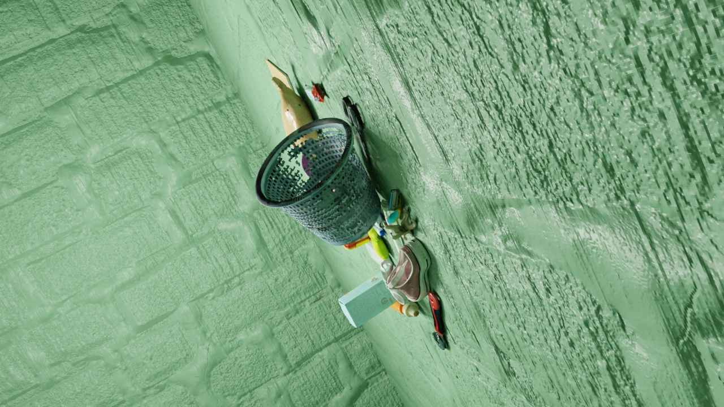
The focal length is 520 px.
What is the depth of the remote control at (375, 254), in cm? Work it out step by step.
Opposite edges: (365, 243), (380, 266)
Physical size parallel to the image plane ≈ 7.5 cm
Apparent size = √((380 − 365)² + (266 − 243)²) = 27 px
Distance from the camera = focal length × physical size / apparent size = 520 × 7.5 / 27 = 144.4 cm
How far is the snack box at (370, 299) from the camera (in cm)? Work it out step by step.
Opposite edges: (345, 315), (387, 288)
Physical size parallel to the image plane ≈ 12.8 cm
Apparent size = √((387 − 345)² + (315 − 288)²) = 50 px
Distance from the camera = focal length × physical size / apparent size = 520 × 12.8 / 50 = 133.1 cm
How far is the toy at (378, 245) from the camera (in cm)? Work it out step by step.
Opposite edges: (370, 229), (386, 260)
Physical size parallel to the image plane ≈ 8.7 cm
Apparent size = √((386 − 370)² + (260 − 229)²) = 35 px
Distance from the camera = focal length × physical size / apparent size = 520 × 8.7 / 35 = 129.3 cm
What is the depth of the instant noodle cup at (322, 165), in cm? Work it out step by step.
Opposite edges: (309, 139), (309, 190)
Physical size parallel to the image plane ≈ 11.8 cm
Apparent size = 190 − 139 = 51 px
Distance from the camera = focal length × physical size / apparent size = 520 × 11.8 / 51 = 120.3 cm
